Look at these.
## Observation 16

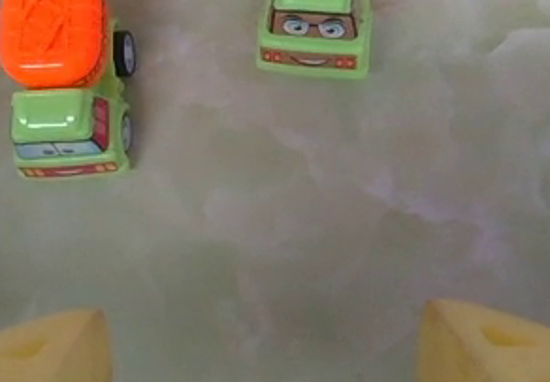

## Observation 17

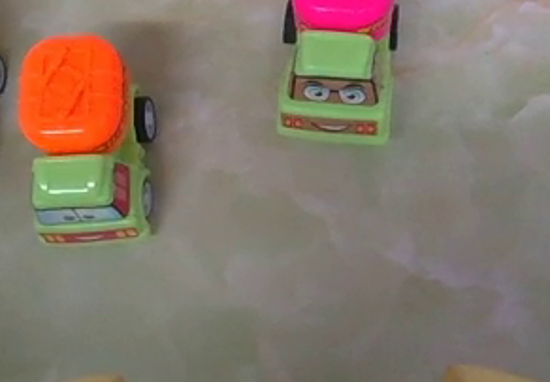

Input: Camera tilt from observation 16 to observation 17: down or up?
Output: up
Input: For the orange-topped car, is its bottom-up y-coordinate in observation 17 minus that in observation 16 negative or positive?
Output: negative
